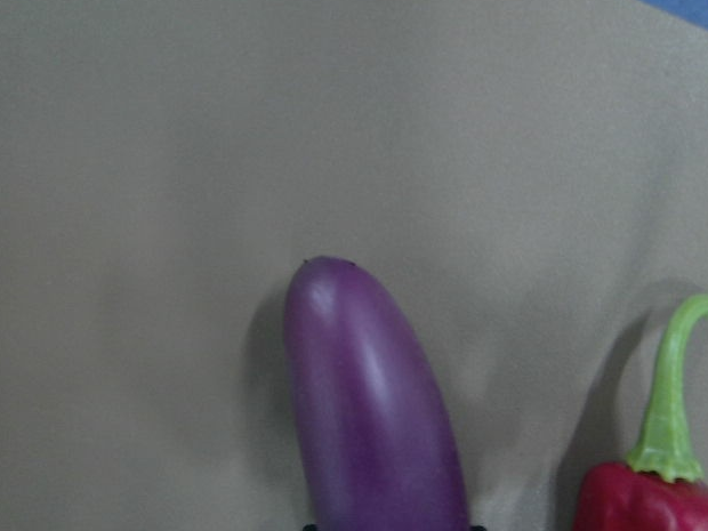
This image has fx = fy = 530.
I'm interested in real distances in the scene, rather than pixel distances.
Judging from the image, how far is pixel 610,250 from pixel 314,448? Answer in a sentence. Pixel 314,448 lies at a distance from pixel 610,250 of about 10.2 centimeters.
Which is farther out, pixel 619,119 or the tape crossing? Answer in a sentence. There isn't a tape crossing in this view.
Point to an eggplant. 375,415
